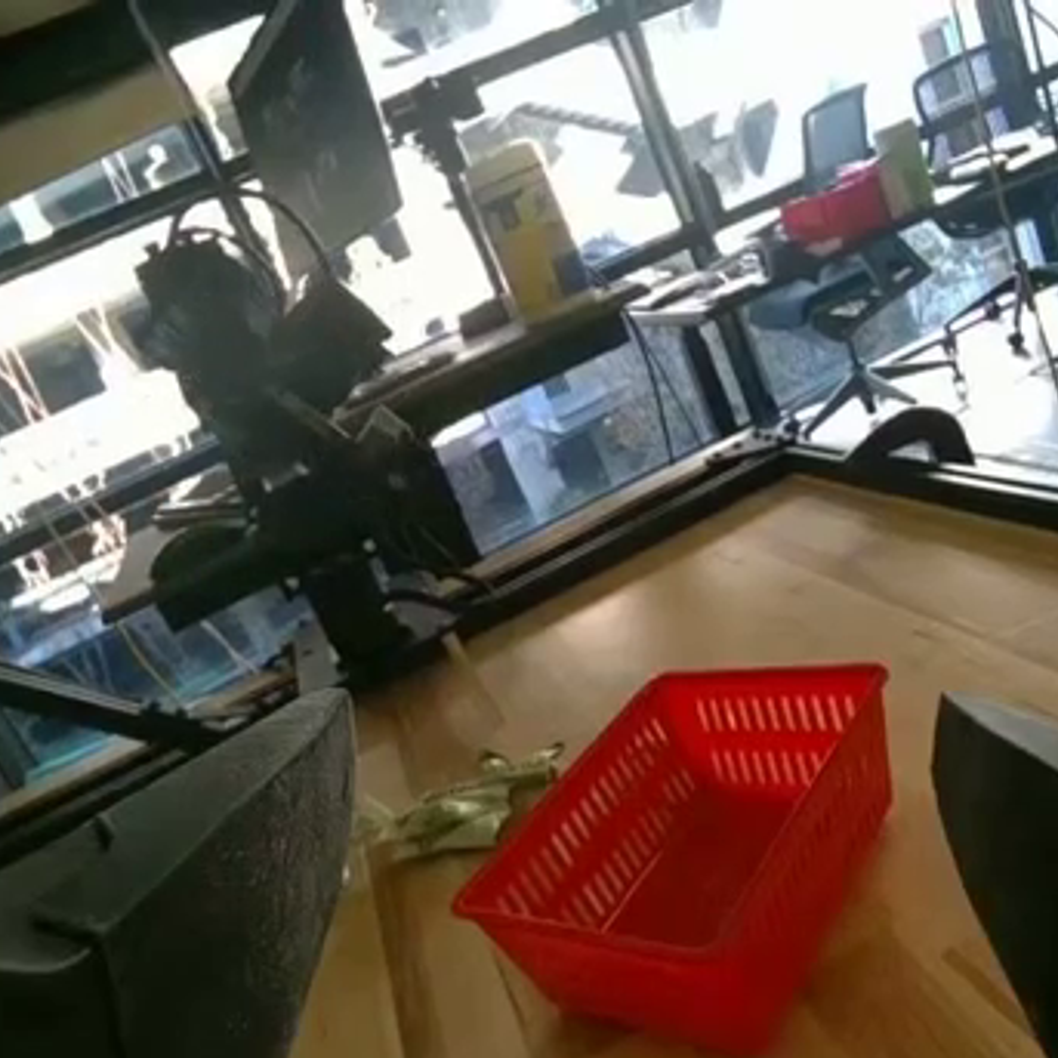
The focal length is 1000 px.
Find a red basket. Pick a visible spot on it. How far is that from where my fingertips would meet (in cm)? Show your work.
Where the fingertips would meet: at (662, 730), depth ≈ 10.9 cm
Red basket: at (658, 892), depth ≈ 39.4 cm
Forward = object depth − fingertip depth = 39.4 − 10.9 = 28.5 cm
Right of the fingertips ≈ 2.6 cm
Down from the fingertips ≈ 11.3 cm
Straight-line distance = √(forward² + right² + down²) = √(28.5² + 2.6² + 11.3²) = 30.8 cm
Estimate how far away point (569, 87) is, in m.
3.023
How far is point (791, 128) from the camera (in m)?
3.172
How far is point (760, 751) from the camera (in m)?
0.420
